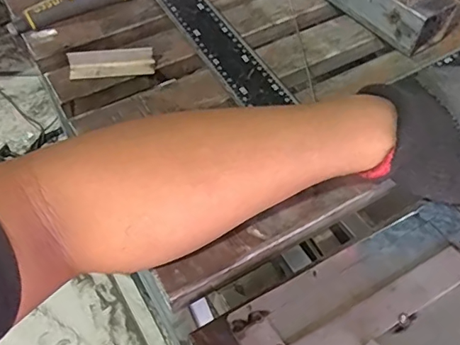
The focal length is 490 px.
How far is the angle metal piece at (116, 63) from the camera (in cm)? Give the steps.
Edges: (69, 67), (155, 61)
Physical span ≈ 8.6 cm
Apparent span = √((155 - 69)² + (67 - 61)²) = 86 px
Distance from the camera = focal length · physical span / apparent span = 490 · 8.6 / 86 = 49.0 cm
